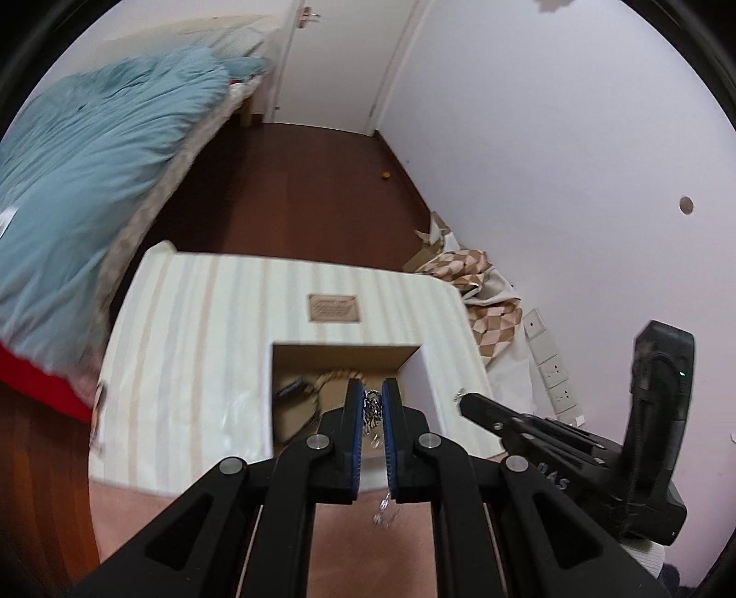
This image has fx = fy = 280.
i need the depth for the point at x=192, y=198
Answer in inches. A rough figure will do.
About 42 in.

What depth would a depth sensor at the camera report for the point at x=420, y=85, in inches? A rough figure will do.
About 54 in.

depth of the point at x=493, y=163
Answer in inches. A rough figure will do.
About 38 in.

